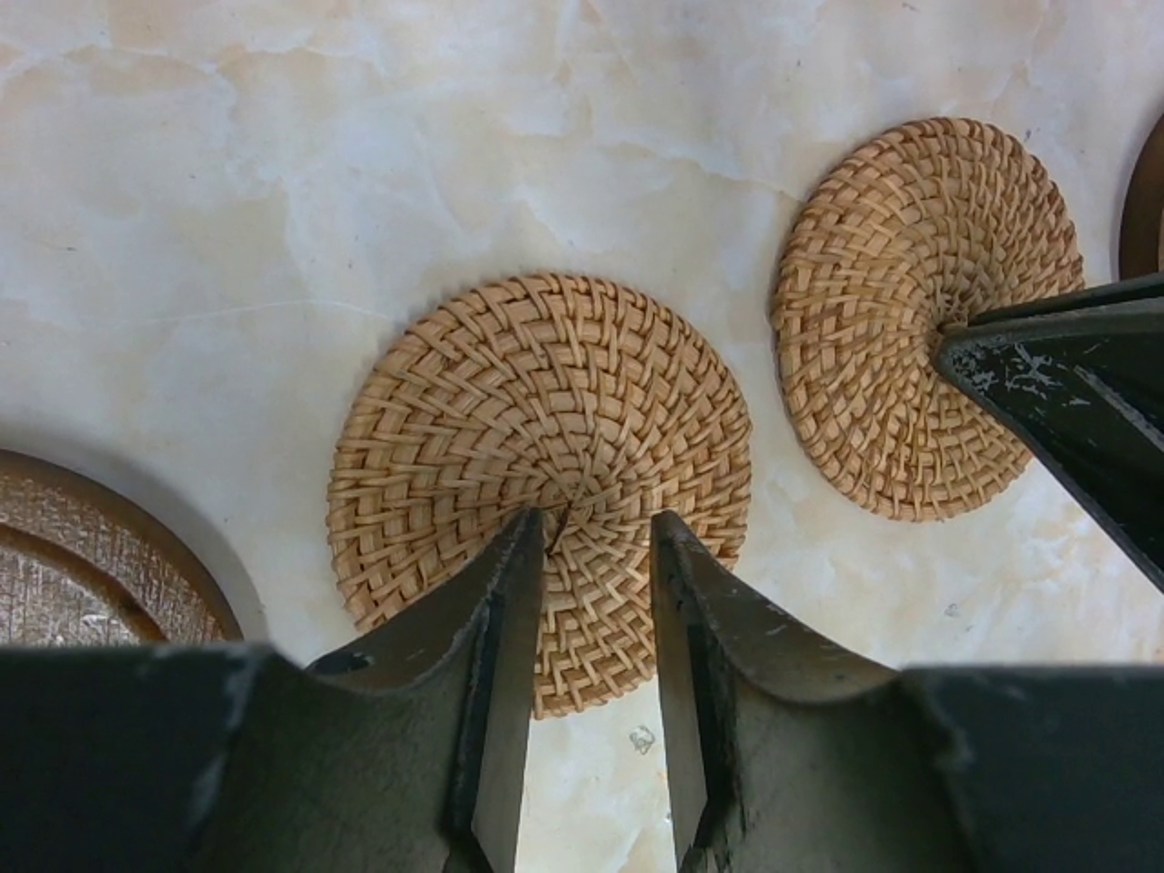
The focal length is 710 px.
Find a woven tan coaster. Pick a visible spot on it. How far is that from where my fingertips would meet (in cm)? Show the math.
Where the fingertips would meet: pixel (595, 529), depth ≈ 14.9 cm
Woven tan coaster: pixel (939, 226), depth ≈ 18.1 cm
Forward = object depth - fingertip depth = 18.1 - 14.9 = 3.2 cm
Right of the fingertips ≈ 8.8 cm
Down from the fingertips ≈ -7.3 cm
Straight-line distance = √(forward² + right² + down²) = √(3.2² + 8.8² + (-7.3)²) = 11.9 cm
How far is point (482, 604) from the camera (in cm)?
9.4
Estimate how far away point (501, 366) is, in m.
0.147
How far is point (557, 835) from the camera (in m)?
0.170
